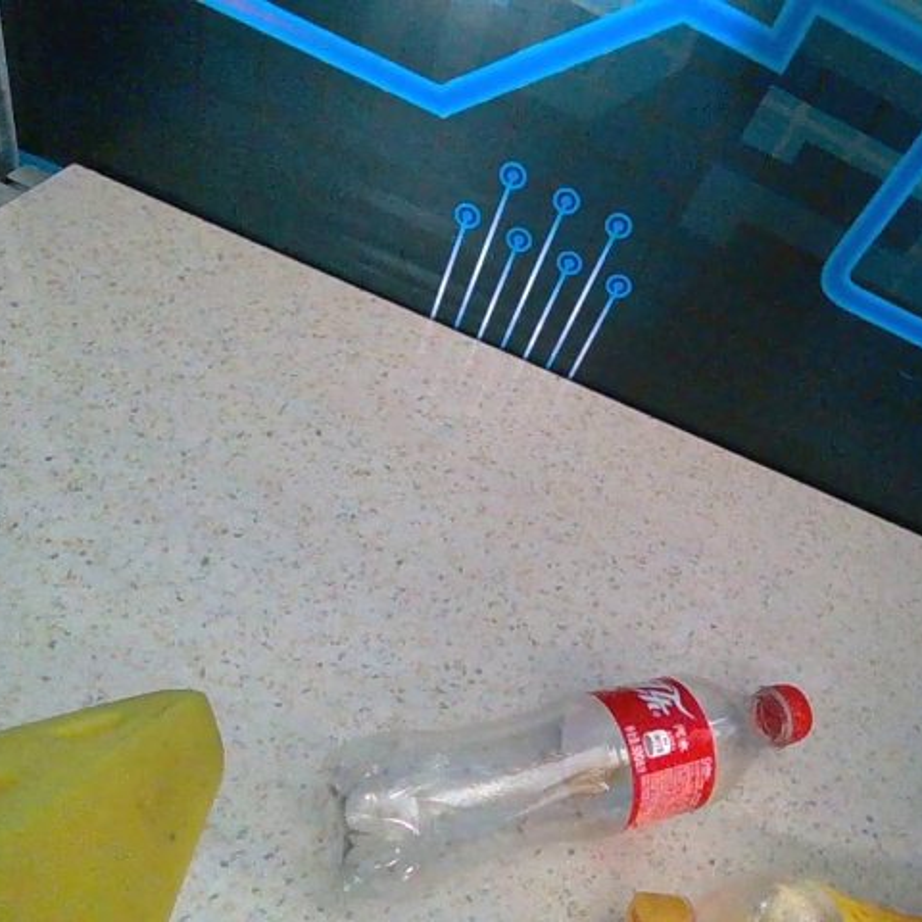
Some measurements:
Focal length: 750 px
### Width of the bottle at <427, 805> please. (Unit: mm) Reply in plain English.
About 62 mm across.

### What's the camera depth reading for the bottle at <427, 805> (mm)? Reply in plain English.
Depth: 288 mm.

